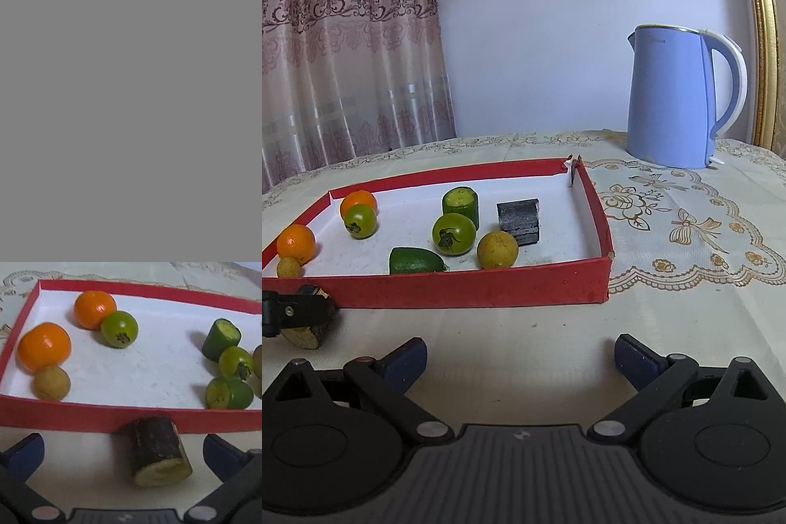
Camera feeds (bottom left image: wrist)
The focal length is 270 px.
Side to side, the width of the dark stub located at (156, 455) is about 2.9cm.
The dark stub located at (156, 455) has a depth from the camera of 14.1cm.
